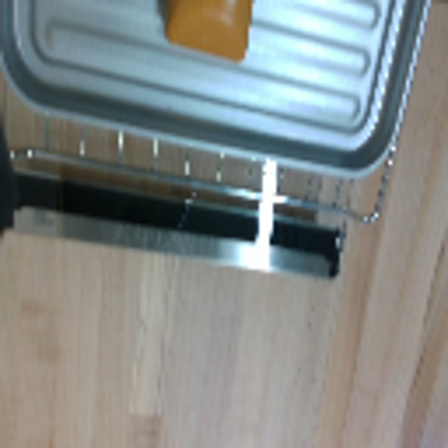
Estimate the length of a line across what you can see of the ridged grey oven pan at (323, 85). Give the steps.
Actual size ≈ 28.3 cm
Edge pixels: (19, 87), (407, 87)
Apparent size = 407 - 19 = 388 px
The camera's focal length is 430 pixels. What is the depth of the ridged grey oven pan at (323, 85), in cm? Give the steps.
Depth = focal length · actual size / apparent size = 430 · 28.3 / 388 = 31.4 cm
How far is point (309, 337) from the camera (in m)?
0.44
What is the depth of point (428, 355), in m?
0.47
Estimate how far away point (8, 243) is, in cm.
37.4
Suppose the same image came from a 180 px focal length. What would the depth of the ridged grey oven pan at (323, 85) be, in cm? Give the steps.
Depth = focal length · actual size / apparent size = 180 · 28.3 / 388 = 13.1 cm
